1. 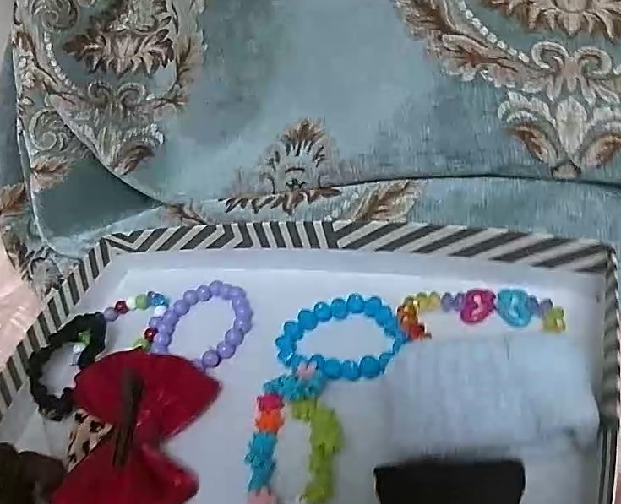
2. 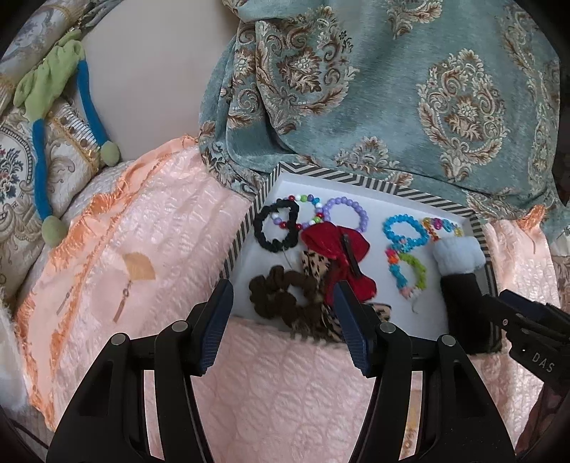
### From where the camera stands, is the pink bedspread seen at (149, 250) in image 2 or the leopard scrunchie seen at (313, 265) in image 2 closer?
The leopard scrunchie, by the look of it.

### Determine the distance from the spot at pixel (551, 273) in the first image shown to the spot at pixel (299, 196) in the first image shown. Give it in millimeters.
165 mm or so.

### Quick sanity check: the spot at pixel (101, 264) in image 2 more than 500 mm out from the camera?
no

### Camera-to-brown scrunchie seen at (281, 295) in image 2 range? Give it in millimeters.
That's 199 mm.

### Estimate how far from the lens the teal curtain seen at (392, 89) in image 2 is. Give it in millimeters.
It's 260 mm away.

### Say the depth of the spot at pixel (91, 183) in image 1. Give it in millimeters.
About 410 mm from the camera.

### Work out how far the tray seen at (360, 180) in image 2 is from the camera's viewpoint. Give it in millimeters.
I'd estimate 294 mm.

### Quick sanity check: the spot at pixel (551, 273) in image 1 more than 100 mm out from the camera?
yes

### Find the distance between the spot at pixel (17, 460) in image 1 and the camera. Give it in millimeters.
About 226 mm from the camera.

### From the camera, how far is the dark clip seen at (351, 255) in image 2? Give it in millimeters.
Looks like 219 mm.

